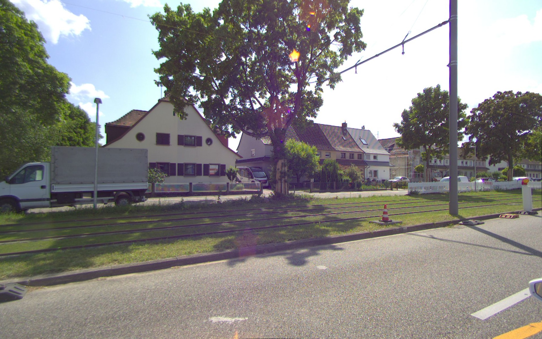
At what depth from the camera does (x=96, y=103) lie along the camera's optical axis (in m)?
11.8

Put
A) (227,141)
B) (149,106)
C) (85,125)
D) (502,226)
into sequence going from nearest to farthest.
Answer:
(502,226), (149,106), (227,141), (85,125)

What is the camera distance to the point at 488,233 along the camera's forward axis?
7365mm

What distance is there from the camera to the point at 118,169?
13.0 meters

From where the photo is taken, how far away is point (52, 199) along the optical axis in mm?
11739

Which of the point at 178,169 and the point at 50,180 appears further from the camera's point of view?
the point at 178,169

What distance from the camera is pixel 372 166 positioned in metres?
48.6

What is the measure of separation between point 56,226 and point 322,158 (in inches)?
1174

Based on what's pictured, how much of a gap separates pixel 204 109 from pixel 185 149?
12.1 m

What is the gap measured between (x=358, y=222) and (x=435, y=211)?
4954 mm

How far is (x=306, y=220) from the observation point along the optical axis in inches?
362

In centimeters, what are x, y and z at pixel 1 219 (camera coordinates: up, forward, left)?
(-156, 936, 915)

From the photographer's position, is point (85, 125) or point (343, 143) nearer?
point (85, 125)

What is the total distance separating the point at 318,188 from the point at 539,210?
18.5 metres

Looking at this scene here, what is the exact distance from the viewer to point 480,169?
60.9 m

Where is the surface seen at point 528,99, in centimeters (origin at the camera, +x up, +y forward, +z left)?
(790, 3170, -2910)

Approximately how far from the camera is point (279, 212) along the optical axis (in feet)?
37.7

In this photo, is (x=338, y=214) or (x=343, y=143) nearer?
(x=338, y=214)

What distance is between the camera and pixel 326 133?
46.7 m

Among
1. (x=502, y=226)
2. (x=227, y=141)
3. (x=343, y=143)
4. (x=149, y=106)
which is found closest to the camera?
(x=502, y=226)

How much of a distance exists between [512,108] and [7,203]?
44.6 meters

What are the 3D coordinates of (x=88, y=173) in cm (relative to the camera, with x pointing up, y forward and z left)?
(-8, 1237, 822)

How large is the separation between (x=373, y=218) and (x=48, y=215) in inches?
451
